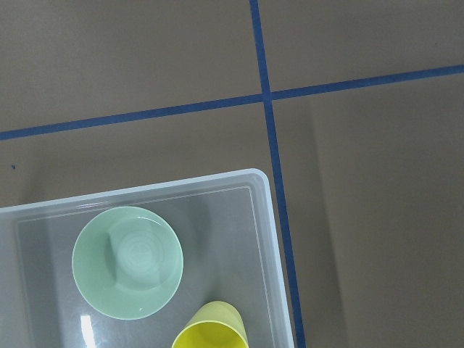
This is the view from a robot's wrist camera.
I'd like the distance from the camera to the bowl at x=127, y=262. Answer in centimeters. It's 39.8 centimeters away.
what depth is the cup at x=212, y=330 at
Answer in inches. Depth: 15.1 inches.
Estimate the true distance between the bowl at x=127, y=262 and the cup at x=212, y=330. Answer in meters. Around 0.127 meters, point to point.
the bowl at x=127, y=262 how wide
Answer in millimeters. Best guess: 128 millimeters.
